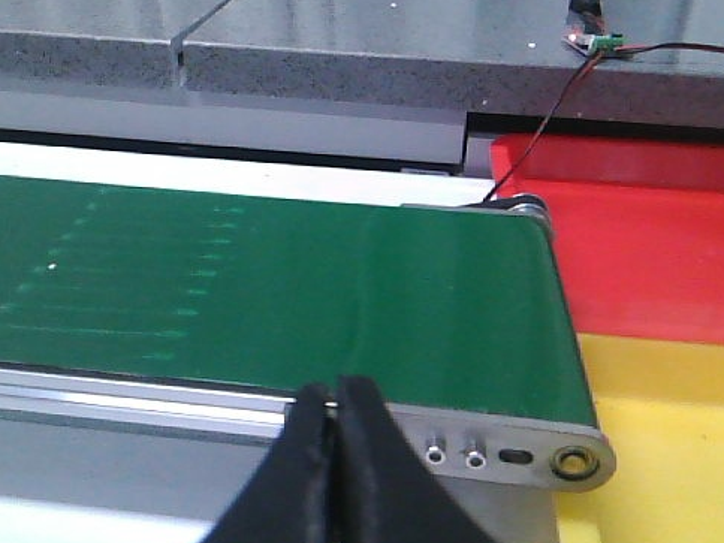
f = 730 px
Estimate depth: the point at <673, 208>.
55.0 centimetres, roughly.
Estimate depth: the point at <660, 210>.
54.7 centimetres, roughly.
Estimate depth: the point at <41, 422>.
28.3 centimetres, roughly.
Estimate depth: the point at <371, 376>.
27.6 centimetres, roughly.
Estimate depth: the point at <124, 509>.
30.6 centimetres, roughly.
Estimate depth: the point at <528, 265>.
34.6 centimetres, roughly.
